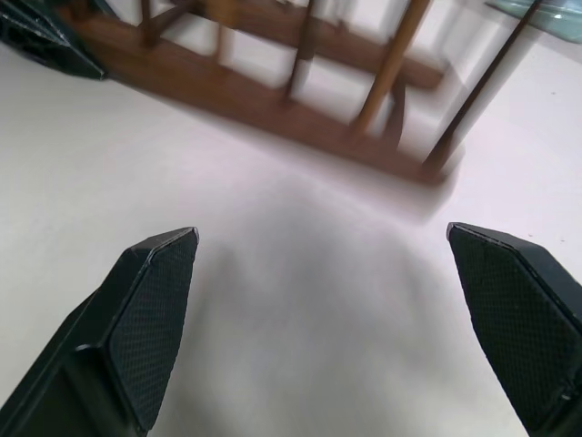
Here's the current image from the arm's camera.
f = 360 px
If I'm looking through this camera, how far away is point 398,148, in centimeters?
approx. 16.8 cm

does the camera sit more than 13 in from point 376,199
no

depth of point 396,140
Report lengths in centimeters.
approx. 17.1 cm

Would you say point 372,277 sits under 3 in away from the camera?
no

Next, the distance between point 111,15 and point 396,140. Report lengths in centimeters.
approx. 15.7 cm

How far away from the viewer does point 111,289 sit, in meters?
approx. 0.065 m

